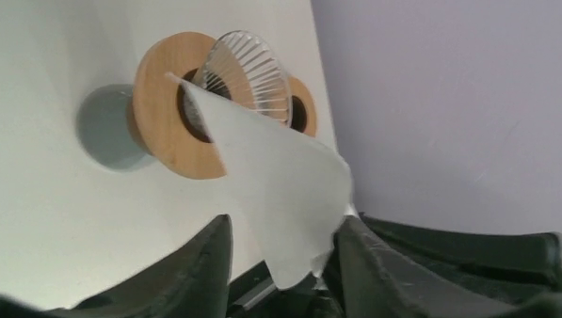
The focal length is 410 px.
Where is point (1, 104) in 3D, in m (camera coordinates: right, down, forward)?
(-0.235, -0.045, 0.344)

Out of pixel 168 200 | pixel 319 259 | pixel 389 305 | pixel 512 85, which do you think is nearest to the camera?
pixel 389 305

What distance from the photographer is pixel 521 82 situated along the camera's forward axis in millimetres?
632

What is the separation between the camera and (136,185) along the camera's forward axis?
1.434 feet

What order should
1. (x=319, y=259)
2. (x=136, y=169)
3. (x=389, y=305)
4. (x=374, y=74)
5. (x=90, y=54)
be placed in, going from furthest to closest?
(x=374, y=74) > (x=136, y=169) > (x=90, y=54) > (x=319, y=259) > (x=389, y=305)

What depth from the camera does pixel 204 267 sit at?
0.10 metres

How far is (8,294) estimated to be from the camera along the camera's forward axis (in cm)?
33.3

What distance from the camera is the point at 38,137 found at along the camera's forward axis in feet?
1.19

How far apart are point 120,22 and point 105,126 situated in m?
0.12

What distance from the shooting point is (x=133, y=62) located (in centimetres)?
44.6

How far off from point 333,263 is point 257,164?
7.3 cm

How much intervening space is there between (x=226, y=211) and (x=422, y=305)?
0.48m

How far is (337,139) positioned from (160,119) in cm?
58.0

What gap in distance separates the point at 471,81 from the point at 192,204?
0.50m

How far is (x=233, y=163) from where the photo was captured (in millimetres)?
170

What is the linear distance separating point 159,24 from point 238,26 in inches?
5.41

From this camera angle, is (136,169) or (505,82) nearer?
(136,169)

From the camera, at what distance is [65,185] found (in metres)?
0.38

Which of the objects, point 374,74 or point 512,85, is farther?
point 374,74

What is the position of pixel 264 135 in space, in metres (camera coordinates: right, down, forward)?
(-0.007, -0.009, 0.160)

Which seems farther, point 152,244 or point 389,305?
point 152,244

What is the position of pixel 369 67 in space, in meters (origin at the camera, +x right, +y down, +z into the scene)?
(0.167, -0.173, 0.767)

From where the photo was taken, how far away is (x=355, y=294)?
0.11 metres
